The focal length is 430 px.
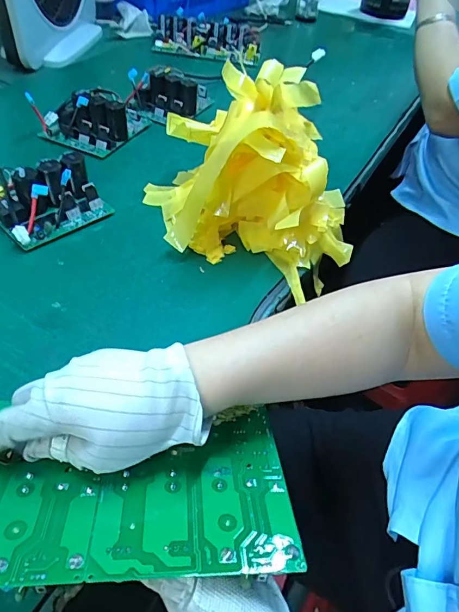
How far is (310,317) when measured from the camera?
0.324m

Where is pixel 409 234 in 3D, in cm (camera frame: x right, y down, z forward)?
(36.1, -14.4, 85.6)

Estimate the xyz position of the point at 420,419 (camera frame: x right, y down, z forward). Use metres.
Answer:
(0.213, 0.127, 0.477)

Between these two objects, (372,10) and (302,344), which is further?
(372,10)

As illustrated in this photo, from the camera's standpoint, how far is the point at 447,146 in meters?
0.844

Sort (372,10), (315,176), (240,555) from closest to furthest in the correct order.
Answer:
(240,555) < (315,176) < (372,10)

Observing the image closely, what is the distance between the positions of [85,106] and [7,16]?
30.0 cm

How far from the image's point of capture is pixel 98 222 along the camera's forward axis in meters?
0.536

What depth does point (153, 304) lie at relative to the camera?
45.2 cm

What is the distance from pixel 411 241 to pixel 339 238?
35.0cm

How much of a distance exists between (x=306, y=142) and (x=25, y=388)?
1.270ft

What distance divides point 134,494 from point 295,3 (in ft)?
5.239

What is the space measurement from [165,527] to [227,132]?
354 millimetres

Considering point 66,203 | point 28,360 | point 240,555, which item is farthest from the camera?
point 66,203

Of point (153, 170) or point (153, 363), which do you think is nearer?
point (153, 363)

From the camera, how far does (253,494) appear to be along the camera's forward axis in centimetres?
27.9

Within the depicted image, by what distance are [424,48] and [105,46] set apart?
27.80 inches

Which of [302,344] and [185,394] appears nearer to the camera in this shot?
[185,394]

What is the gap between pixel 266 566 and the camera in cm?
23.8

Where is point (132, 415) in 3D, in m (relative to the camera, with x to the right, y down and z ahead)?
(-0.059, 0.067, 0.259)

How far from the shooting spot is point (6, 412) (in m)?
0.263

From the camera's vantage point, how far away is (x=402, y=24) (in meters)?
1.389

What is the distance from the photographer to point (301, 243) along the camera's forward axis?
1.710ft
